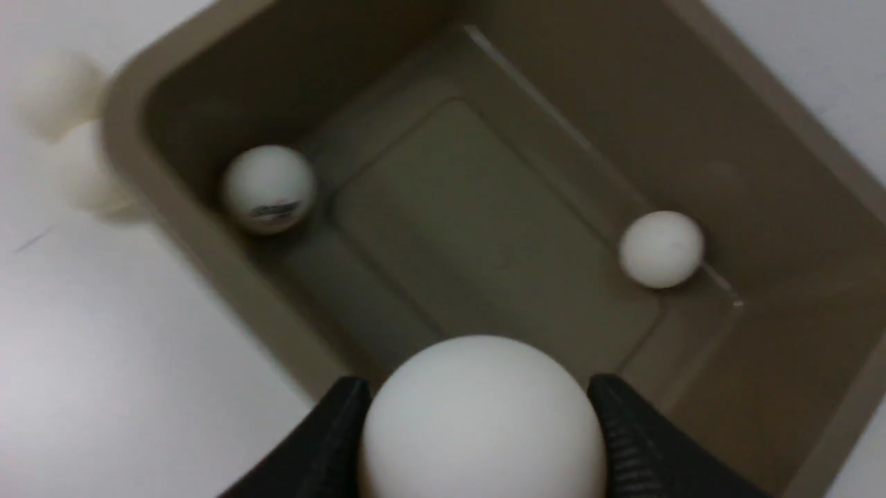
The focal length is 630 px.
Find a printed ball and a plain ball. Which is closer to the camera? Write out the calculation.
Printed ball: at (269, 187), depth ≈ 26.9 cm
Plain ball: at (661, 250), depth ≈ 31.4 cm
Comparison: 26.9 < 31.4
Closer to the camera: printed ball
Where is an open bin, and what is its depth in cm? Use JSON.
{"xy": [193, 242], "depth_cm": 20.5}
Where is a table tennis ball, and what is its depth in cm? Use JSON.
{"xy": [481, 429], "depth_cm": 9.5}
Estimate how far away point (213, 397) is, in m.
0.280
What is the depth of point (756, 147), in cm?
28.8
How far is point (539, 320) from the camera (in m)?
0.321
